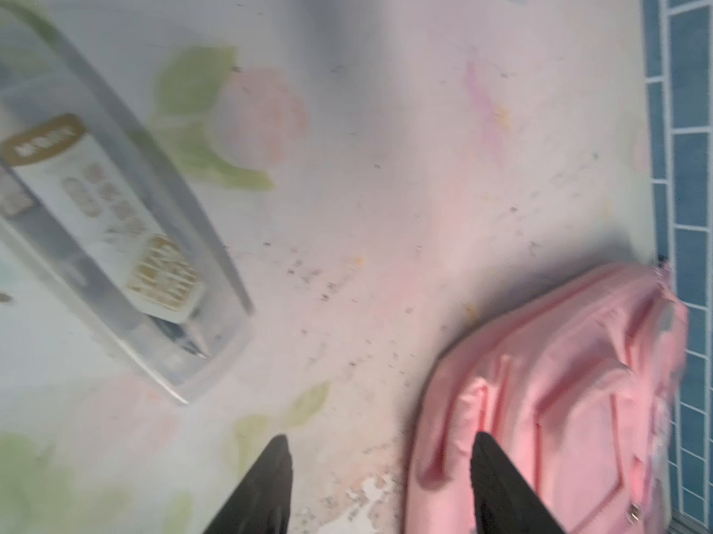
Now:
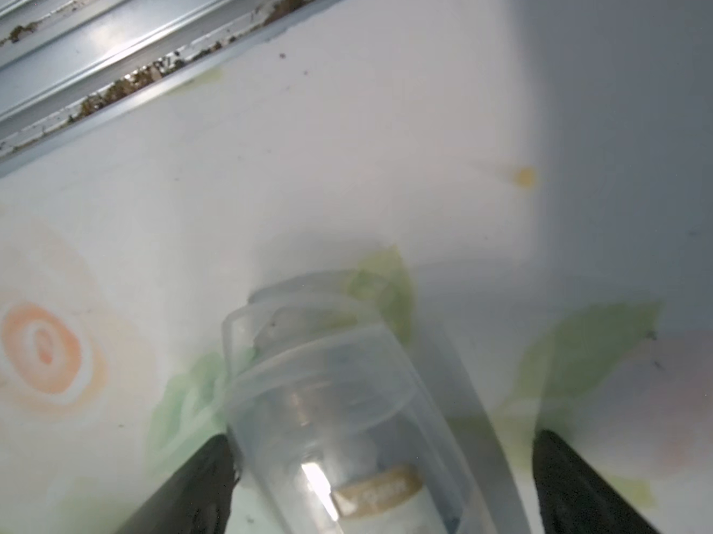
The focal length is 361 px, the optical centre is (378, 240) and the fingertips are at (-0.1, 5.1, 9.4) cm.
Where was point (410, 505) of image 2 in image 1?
[79, 148]
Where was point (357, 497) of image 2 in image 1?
[29, 143]
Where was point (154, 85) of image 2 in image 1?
out of view
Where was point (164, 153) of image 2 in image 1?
out of view
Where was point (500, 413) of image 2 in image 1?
[154, 127]
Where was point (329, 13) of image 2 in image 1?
out of view
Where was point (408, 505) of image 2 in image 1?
[78, 148]
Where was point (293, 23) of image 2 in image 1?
out of view
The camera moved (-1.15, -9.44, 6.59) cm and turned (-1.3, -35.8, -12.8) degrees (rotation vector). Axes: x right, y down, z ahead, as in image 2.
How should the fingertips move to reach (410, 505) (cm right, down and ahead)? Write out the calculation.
Same point in image 1: (79, 148)
Lens distortion: small
Without the rotation = (79, 148) rotated by (1.3, 35.8, 12.8) degrees = (373, 132)
Shift in y = 132 - 505 = -373 px
Pixels from centre = 132 - 240 = -108 px
Depth = (focal length · move down - pixels from centre · move ahead) / shift = (361 · (-9.44) - (-108) · 6.59) / (-373) = (-3407.84 - (-711.72)) / (-373) = -2696.12 / (-373) = 7.2 cm
Right of the camera ≈ 0.7 cm
Down from the camera ≈ 5.0 cm
From the fingertips = (right, down, depth) - fingertips = (0.7, 5.0, 7.2) - (-0.1, 5.1, 9.4) = (0.8, -0.1, -2.2) cm
Is that point where the fingertips would close? maybe
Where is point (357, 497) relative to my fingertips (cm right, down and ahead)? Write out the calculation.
Same point in image 1: (29, 143)
Lens distortion: small
Without the rotation = (29, 143) rotated by (1.3, 35.8, 12.8) degrees = (344, 127)
Shift in y = 127 - 497 = -370 px
Pixels from centre = 127 - 240 = -113 px
Depth = (focal length · move down - pixels from centre · move ahead) / shift = (361 · (-9.44) - (-113) · 6.59) / (-370) = (-3407.84 - (-744.67)) / (-370) = -2663.17 / (-370) = 7.2 cm
Right of the camera ≈ -0.4 cm
Down from the camera ≈ 4.8 cm
From the fingertips = (right, down, depth) - fingertips = (-0.4, 4.8, 7.2) - (-0.1, 5.1, 9.4) = (-0.3, -0.3, -2.2) cm
Is that point where the fingertips would close? maybe
